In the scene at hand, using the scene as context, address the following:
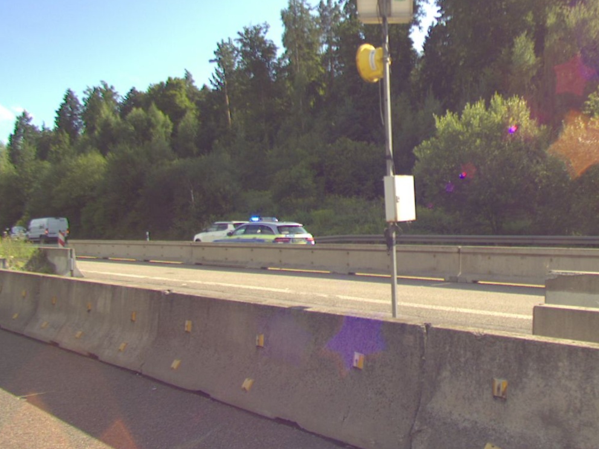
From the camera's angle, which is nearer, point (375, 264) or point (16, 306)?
point (16, 306)

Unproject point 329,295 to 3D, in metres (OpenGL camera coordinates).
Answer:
(0.61, -1.34, -11.81)

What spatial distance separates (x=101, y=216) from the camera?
223 feet

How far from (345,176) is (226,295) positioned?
40888 millimetres

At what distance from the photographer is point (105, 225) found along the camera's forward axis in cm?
6766

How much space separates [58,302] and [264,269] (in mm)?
10596

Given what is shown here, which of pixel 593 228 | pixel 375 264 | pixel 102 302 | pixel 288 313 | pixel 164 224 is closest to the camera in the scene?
pixel 102 302

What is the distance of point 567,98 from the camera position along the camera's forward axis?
44031mm

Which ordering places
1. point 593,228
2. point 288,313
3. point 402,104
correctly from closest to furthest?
point 288,313 < point 593,228 < point 402,104

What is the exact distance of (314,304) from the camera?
1046 cm

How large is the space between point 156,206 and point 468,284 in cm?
5024

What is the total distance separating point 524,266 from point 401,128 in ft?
165

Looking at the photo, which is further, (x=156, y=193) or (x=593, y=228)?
(x=156, y=193)

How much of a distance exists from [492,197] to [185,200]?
34.0m

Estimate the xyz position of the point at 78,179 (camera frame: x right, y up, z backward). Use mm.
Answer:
(-24166, 4894, -72214)

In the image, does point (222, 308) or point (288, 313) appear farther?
point (222, 308)

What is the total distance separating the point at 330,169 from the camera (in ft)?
178

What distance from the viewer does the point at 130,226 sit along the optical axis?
6187 centimetres

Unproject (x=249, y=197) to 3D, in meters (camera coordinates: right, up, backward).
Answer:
(-4.80, 2.62, -61.65)

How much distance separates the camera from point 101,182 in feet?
237

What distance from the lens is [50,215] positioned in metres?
76.2

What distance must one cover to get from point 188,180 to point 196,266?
34.4 metres

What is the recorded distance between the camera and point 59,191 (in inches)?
2835
